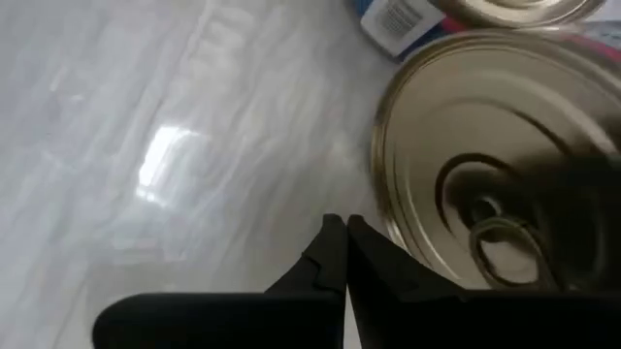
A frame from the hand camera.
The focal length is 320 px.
how far the spot at x=5, y=98 from the spot at x=113, y=291
Give it in centimetres. Just the number.
=> 6.7
Looking at this photo, what's the depth of the spot at x=234, y=49, in centimetres? Just the number.
=> 11.0
What depth would a depth sensor at the camera report for the spot at x=257, y=169, in centimetres? Just the number.
=> 11.2
Taking depth into account, what's the distance between the spot at x=234, y=49 and the spot at x=183, y=170, in centimetres? Just the number.
=> 4.6
What's the depth of the spot at x=113, y=291 in this frame, in centimetres? Just the number.
=> 10.0
Please determine how far apart the spot at x=261, y=52 and the spot at x=257, y=169 are. Give it in centimetres. Just the number.
=> 4.2
Range to the spot at x=183, y=170, in centimetres? Just the number.
=> 10.6
